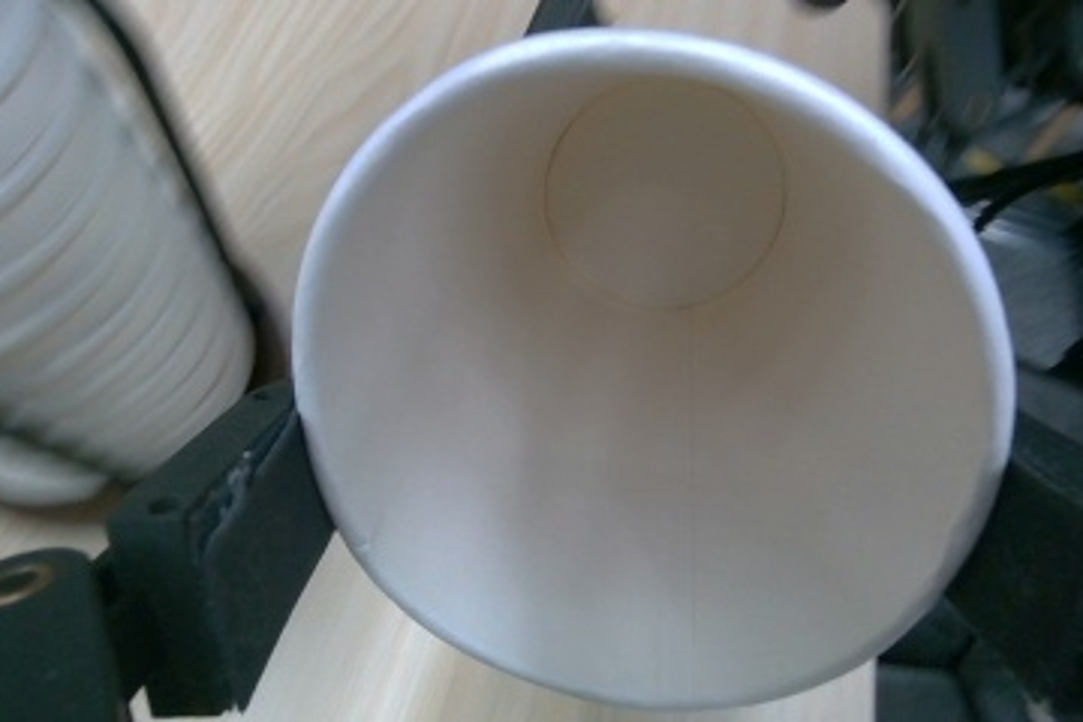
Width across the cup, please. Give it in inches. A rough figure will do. 3 in
